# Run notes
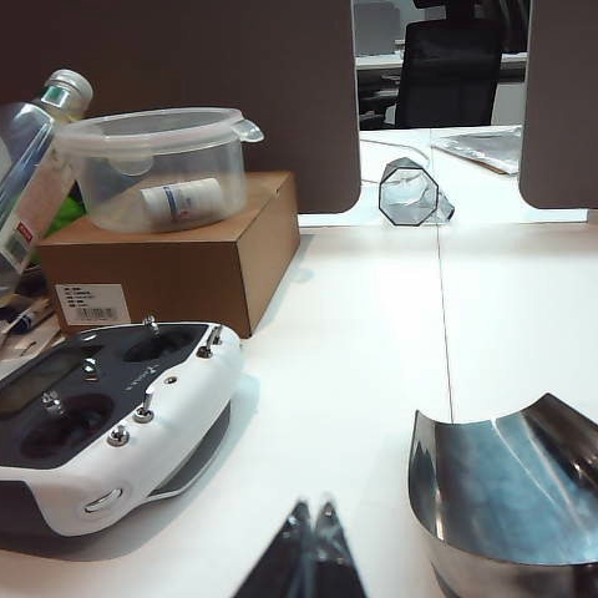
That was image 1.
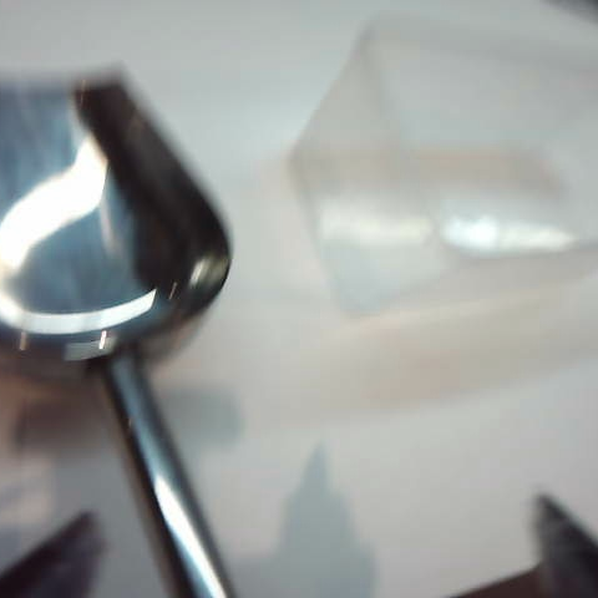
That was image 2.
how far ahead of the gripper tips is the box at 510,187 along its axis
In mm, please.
about 397mm
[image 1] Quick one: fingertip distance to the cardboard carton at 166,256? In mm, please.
about 408mm
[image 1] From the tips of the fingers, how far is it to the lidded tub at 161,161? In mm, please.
about 423mm
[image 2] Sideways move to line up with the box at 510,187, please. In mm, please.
right: 122mm
